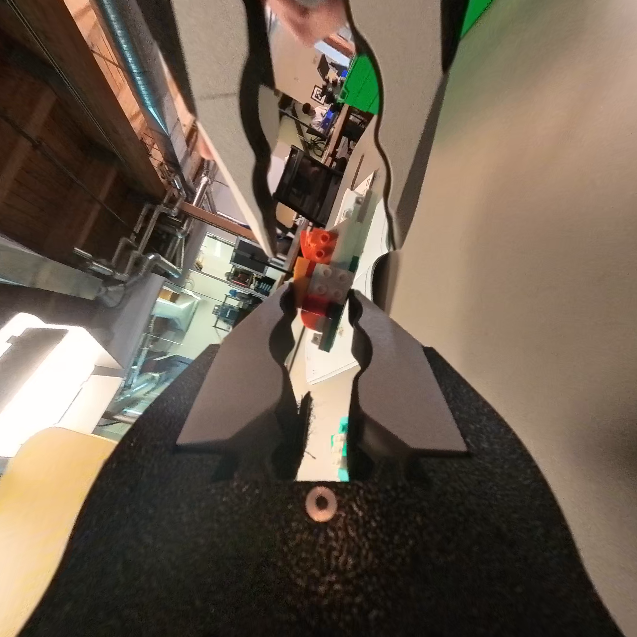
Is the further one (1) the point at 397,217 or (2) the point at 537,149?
(2) the point at 537,149

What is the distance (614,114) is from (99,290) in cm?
496.4

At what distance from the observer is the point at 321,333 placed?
0.458 ft

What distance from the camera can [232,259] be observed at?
221.8cm

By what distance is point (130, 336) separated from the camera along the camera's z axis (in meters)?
4.556

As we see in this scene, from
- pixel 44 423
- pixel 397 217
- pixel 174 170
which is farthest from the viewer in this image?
pixel 174 170

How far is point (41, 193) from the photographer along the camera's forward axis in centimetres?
301.3

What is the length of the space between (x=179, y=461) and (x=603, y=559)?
12.1 centimetres

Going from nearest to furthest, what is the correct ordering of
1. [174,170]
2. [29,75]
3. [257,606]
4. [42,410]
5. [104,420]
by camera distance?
[257,606] → [42,410] → [104,420] → [29,75] → [174,170]

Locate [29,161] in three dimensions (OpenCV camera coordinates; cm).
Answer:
(-297.6, -161.9, 275.4)

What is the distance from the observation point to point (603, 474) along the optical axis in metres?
0.083

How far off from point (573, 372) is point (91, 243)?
17.023ft

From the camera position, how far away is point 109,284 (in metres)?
4.128

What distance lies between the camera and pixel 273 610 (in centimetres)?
3.8

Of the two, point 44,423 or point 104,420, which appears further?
point 104,420

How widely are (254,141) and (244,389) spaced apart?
9.8cm

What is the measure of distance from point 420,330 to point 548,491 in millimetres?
144

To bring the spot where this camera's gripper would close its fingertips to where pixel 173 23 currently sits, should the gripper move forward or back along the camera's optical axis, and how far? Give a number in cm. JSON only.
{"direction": "back", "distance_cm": 6.5}

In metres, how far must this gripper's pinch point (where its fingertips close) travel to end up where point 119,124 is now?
4.194

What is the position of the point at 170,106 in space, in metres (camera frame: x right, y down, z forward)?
(-1.834, -2.625, 3.317)

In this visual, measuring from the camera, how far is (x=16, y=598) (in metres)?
0.371

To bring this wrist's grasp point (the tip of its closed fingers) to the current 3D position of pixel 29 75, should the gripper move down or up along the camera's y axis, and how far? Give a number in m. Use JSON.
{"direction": "up", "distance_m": 2.099}

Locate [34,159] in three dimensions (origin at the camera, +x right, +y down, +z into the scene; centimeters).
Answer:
(-297.1, -166.3, 279.4)

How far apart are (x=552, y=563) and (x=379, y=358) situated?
55mm

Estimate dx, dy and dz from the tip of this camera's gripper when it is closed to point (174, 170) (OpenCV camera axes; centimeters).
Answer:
(-234.8, -240.9, 421.1)

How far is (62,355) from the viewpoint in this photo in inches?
19.19
